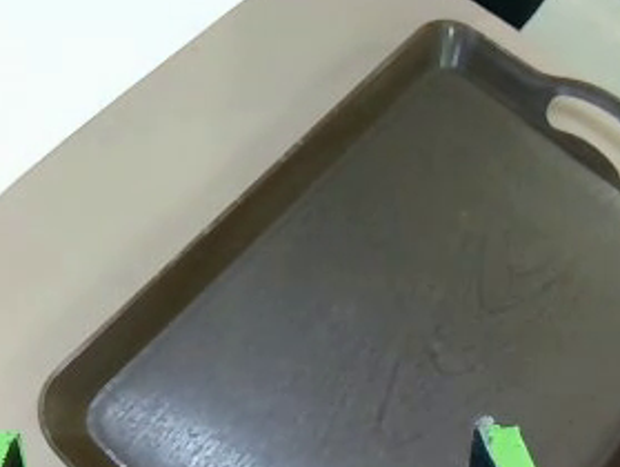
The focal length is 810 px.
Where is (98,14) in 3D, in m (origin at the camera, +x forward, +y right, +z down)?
(0.521, -0.141, -0.148)

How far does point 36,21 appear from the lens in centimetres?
52.1

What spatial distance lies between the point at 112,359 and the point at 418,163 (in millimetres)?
210

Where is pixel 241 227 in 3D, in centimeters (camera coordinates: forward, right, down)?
(44.7, -3.8, -0.3)

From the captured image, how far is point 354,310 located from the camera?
443 mm

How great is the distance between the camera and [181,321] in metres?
0.438

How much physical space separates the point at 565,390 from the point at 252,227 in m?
0.199

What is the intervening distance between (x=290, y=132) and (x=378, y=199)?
68 millimetres

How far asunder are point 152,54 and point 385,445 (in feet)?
0.924

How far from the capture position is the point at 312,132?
0.461m

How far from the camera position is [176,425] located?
1.370 ft

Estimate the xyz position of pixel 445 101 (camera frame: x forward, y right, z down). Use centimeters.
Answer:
(49.6, 8.5, -8.1)

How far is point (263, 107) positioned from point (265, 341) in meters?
0.149

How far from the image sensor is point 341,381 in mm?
426

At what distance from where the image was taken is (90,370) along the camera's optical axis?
16.31 inches

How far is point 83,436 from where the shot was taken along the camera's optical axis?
409mm

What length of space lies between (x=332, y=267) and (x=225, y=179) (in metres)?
0.082

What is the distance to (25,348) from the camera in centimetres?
42.6
